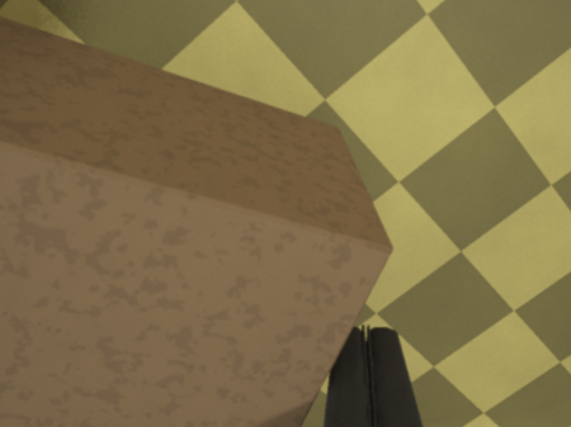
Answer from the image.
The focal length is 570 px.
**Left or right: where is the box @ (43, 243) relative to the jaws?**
left

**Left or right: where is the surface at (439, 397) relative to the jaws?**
right

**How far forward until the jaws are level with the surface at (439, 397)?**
about 4 centimeters

